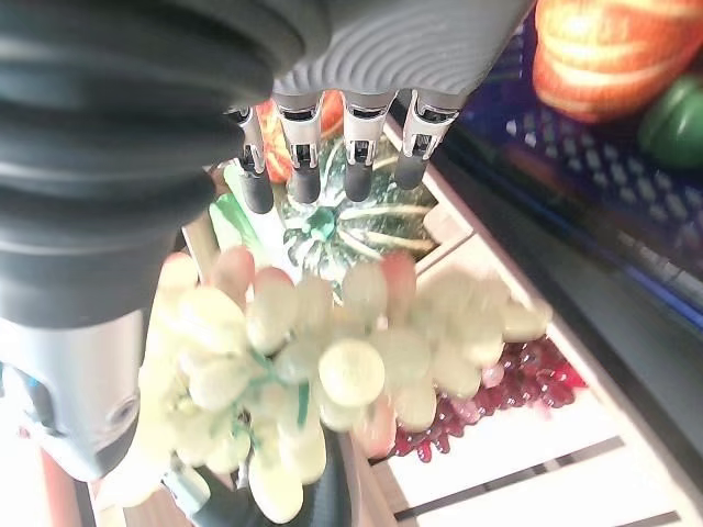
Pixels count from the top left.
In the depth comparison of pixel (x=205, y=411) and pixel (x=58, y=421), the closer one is pixel (x=58, y=421).
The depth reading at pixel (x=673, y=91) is 0.284 m.
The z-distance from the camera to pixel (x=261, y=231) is 0.489 m.
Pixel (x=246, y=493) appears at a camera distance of 0.182 m.
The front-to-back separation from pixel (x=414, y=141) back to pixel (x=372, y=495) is 0.340 m.
